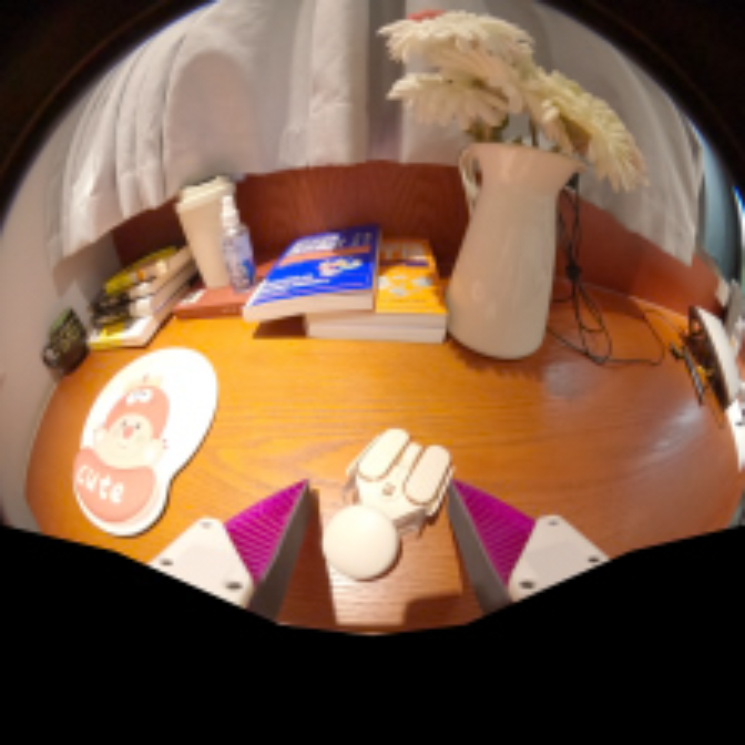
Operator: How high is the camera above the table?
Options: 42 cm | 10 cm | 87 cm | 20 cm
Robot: 20 cm
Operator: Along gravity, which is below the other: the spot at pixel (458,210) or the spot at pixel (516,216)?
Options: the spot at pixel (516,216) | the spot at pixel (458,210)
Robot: the spot at pixel (458,210)
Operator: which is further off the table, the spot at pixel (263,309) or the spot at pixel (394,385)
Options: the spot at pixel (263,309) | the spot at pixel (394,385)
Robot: the spot at pixel (263,309)
